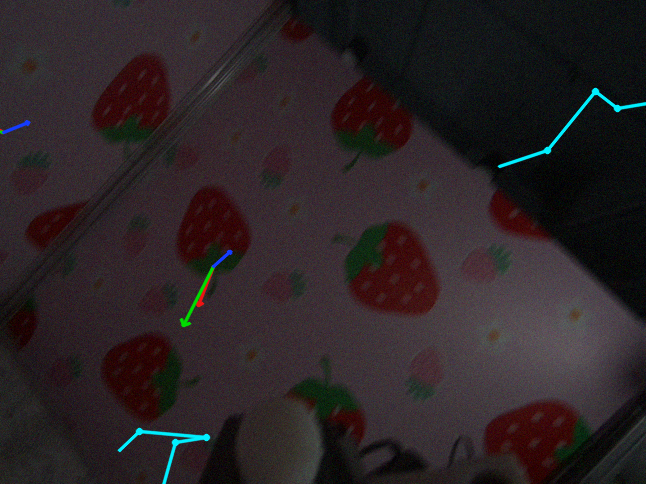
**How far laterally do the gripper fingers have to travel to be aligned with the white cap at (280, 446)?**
2 mm to the left

